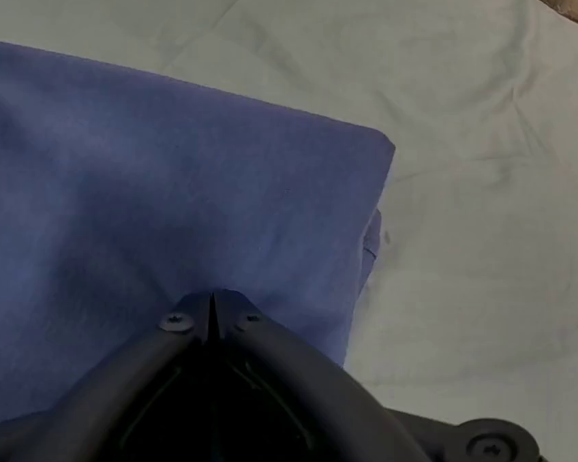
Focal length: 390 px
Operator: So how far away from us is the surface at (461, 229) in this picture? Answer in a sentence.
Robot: Looking through the camera, the surface at (461, 229) is about 0.170 m away.
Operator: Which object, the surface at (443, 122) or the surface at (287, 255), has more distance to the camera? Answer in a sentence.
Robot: Between the surface at (443, 122) and the surface at (287, 255), the more distant from the lens is the surface at (443, 122).
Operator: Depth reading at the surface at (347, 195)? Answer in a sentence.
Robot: The distance from the camera to the surface at (347, 195) is 0.137 m.
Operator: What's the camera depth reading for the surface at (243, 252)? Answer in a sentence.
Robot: The camera sees the surface at (243, 252) at a depth of 0.125 m.
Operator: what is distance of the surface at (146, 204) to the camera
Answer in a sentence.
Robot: The surface at (146, 204) has a depth from the camera of 0.125 m.
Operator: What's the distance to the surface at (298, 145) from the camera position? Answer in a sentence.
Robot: The surface at (298, 145) has a depth from the camera of 0.138 m.
